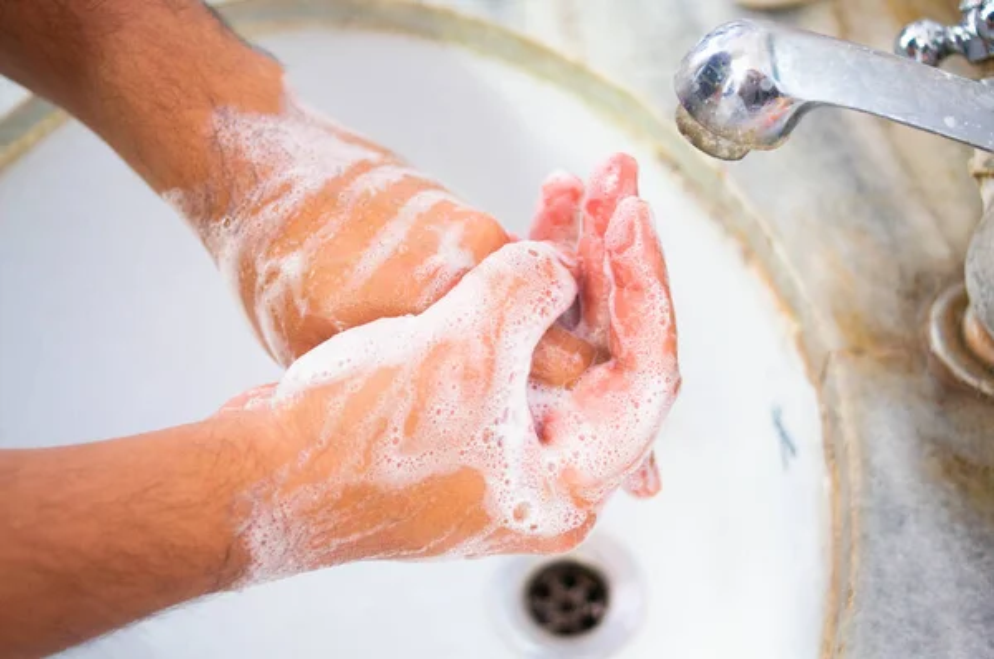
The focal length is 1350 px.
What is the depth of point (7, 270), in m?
0.629
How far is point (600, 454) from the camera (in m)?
0.495
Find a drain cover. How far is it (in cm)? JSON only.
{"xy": [567, 598], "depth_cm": 61.4}
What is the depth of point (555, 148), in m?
0.620
